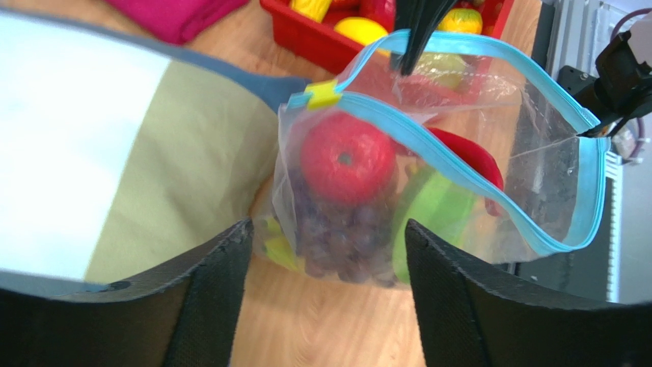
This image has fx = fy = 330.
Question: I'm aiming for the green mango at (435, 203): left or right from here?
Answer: Right, no doubt.

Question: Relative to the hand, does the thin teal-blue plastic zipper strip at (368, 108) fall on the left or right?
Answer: I'm going with right.

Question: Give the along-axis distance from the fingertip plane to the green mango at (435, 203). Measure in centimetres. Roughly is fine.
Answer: The green mango at (435, 203) is 2 centimetres ahead.

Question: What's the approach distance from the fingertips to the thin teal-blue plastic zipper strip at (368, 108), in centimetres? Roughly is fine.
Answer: 4 centimetres ahead.

